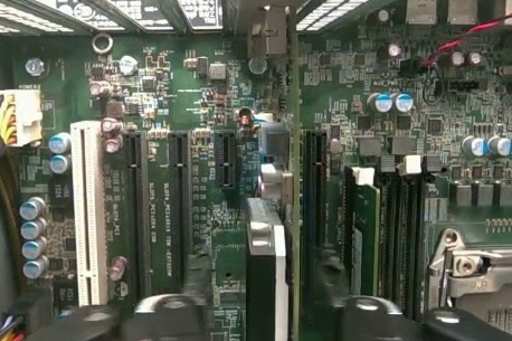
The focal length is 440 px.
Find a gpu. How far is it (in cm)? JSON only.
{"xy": [265, 295], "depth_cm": 13.7}
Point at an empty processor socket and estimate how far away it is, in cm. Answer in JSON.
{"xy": [510, 272], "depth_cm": 20.8}
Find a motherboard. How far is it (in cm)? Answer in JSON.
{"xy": [420, 138], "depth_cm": 20.6}
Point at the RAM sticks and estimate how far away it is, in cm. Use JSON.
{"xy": [366, 227], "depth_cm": 18.5}
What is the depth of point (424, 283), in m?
0.21
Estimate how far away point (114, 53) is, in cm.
19.8
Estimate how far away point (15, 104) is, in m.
0.18
